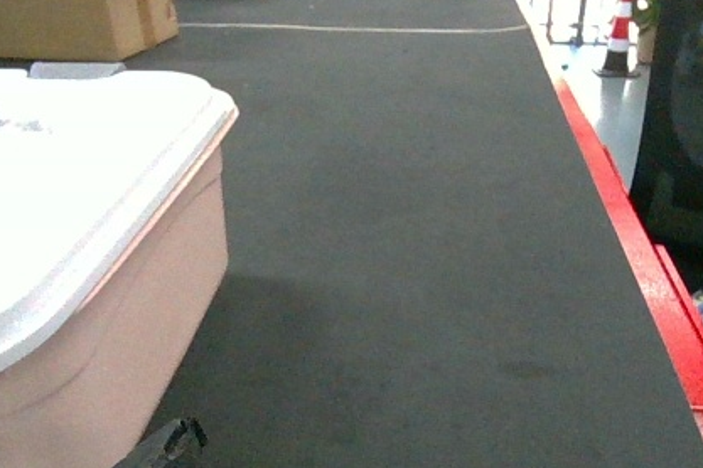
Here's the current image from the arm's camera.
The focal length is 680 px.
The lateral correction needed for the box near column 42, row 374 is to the left.
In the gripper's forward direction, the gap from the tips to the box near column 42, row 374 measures 5.5 inches.
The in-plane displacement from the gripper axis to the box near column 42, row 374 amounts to 6.2 inches to the left and 3.8 inches down.
